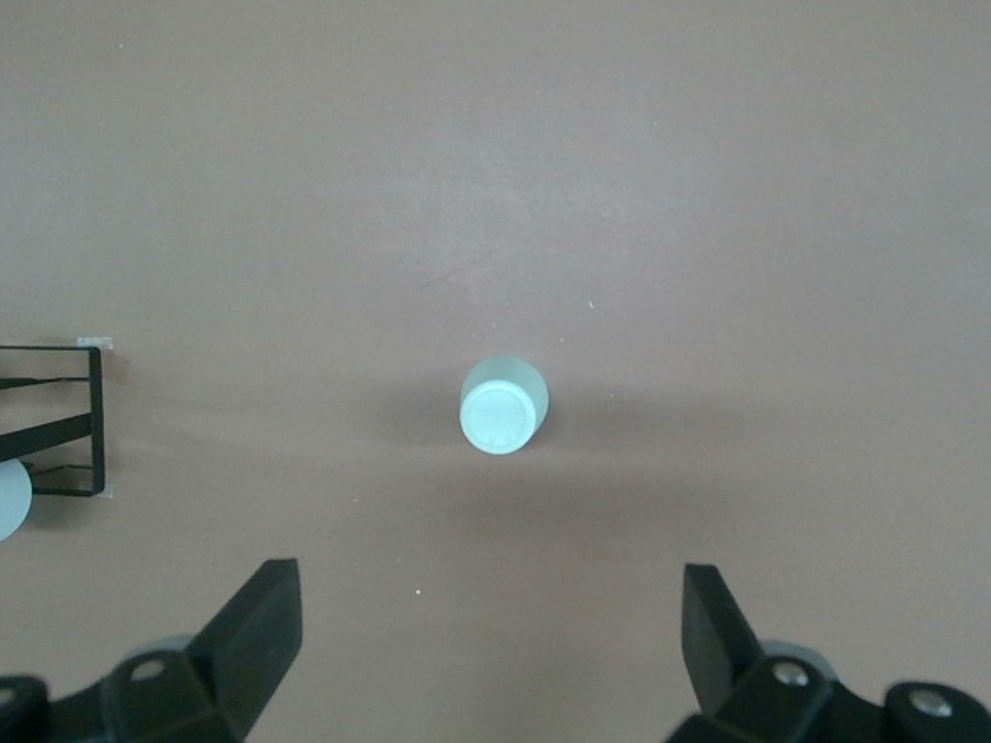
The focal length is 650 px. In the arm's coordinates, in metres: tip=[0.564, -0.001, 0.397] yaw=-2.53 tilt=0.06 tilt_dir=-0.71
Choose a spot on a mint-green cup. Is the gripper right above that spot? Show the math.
Mint-green cup: at (500, 406)
Spot straight below the gripper: (529, 399)
Error right in the picture ~ -0.021 m
Error up in the picture ~ -0.005 m
Picture right, in the arm's axes = (cos(yaw), sin(yaw)) = (cos(-2.53), sin(-2.53)) = (-0.819, -0.574)
Picture up, in the arm's axes = (-sin(yaw), cos(yaw)) = (0.574, -0.819)
Move = error right * picture right + error up * picture up = -0.021 * (-0.819, -0.574) + (-0.005) * (0.574, -0.819) = (0.014, 0.016) m
Target = tip + move = (0.564, -0.001) + (0.014, 0.016) = (0.578, 0.015) m
Length of the move = sqrt(0.014**2 + 0.016**2) = 0.021 m
Lined up (within 0.02 m)? 0.021 >= 0.02, so no
